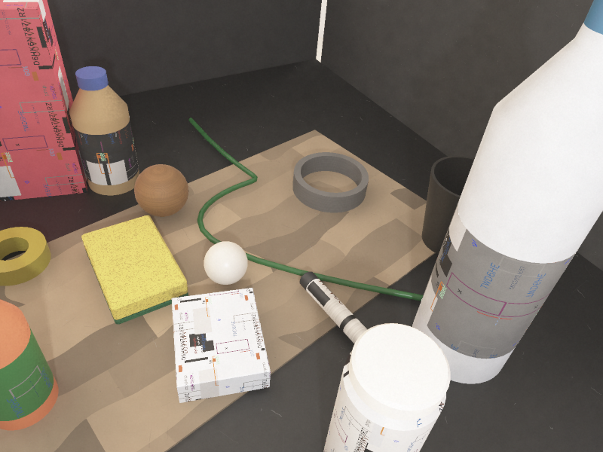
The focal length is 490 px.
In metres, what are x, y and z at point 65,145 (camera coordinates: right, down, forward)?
(-0.257, -0.088, 0.539)

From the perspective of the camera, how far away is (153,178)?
523 millimetres

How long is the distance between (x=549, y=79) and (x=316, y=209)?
33.8 centimetres

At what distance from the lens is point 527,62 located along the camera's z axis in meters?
0.577

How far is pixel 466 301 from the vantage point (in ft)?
1.237

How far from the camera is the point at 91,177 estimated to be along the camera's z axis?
57.3cm

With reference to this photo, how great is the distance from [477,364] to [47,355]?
1.199ft

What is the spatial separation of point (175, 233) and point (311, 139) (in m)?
0.259

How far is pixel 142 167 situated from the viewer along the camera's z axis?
631 mm

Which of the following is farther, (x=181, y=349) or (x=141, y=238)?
(x=141, y=238)

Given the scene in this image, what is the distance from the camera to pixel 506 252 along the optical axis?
0.333m

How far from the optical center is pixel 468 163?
21.20 inches

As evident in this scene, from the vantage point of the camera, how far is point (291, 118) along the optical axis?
2.459ft

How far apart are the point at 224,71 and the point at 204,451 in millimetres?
648

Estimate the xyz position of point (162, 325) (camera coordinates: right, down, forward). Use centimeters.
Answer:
(-12.8, 9.2, 45.3)

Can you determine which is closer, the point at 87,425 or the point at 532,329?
the point at 87,425

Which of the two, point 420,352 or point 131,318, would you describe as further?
point 131,318
